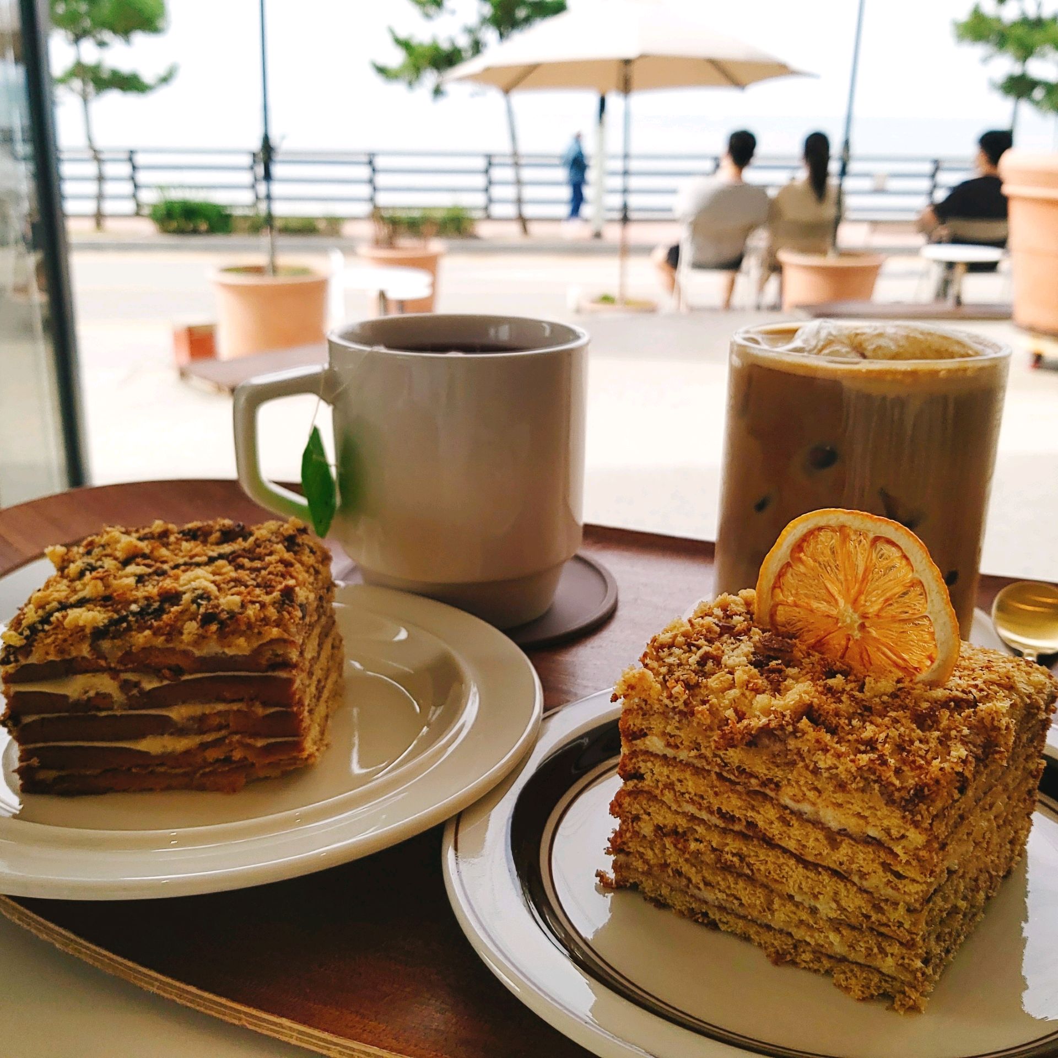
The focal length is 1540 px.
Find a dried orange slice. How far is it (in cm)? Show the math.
Position in the image: (859, 595)
Opposite edges: (772, 547), (956, 651)
Apparent size = sqrt((956 - 772)^2 + (651 - 547)^2) = 211 px
Real size ≈ 5.1 cm
Distance = focal length * real size / apparent size = 1540 * 5.1 / 211 = 37.2 cm
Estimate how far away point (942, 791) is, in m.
0.345
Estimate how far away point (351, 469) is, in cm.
48.1
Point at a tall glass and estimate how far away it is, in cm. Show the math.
Position in the image: (862, 438)
Opposite edges: (726, 444), (996, 432)
Apparent size = sqrt((996 - 726)^2 + (444 - 432)^2) = 270 px
Real size ≈ 7.6 cm
Distance = focal length * real size / apparent size = 1540 * 7.6 / 270 = 43.3 cm
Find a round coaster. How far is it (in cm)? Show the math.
Position in the image: (572, 605)
Opposite edges: (518, 646), (609, 571)
Apparent size = sqrt((609 - 518)^2 + (646 - 571)^2) = 118 px
Real size ≈ 3.9 cm
Distance = focal length * real size / apparent size = 1540 * 3.9 / 118 = 50.9 cm
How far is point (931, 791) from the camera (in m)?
0.345
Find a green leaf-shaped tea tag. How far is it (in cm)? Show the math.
Position in the image: (318, 484)
Opposite edges: (312, 427), (325, 535)
Apparent size = sqrt((325 - 312)^2 + (535 - 427)^2) = 109 px
Real size ≈ 3.4 cm
Distance = focal length * real size / apparent size = 1540 * 3.4 / 109 = 48.0 cm
